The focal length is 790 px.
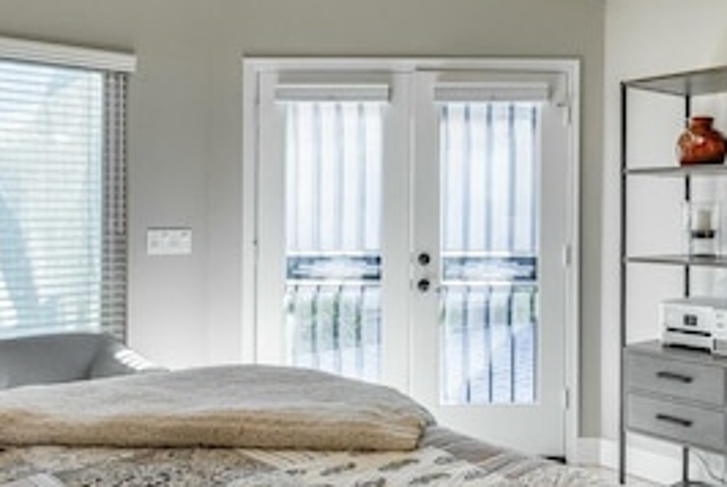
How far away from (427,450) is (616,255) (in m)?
2.18

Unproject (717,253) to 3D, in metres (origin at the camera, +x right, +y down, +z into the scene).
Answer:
(1.48, 0.05, 3.08)

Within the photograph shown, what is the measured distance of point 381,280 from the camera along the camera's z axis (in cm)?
396

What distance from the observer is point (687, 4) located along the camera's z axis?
3.30 metres

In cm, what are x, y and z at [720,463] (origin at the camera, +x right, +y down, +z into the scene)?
(156, 98, 324)

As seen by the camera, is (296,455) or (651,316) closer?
(296,455)

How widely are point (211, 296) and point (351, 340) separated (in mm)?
677

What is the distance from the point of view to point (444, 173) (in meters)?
3.89

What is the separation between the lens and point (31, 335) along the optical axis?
3.44 metres

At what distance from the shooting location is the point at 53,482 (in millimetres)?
1812

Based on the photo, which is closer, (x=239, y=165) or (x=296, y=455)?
(x=296, y=455)

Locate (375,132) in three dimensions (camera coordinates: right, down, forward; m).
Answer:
(0.09, -0.54, 3.93)

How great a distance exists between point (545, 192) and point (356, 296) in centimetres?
105

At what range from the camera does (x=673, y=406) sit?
288 centimetres

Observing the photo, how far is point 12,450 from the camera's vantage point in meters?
2.10

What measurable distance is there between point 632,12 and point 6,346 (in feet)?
9.60

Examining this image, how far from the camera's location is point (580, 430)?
381 centimetres

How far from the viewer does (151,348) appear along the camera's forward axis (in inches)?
154

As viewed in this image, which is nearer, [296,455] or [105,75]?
[296,455]

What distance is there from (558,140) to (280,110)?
4.46ft

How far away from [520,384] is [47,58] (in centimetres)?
251
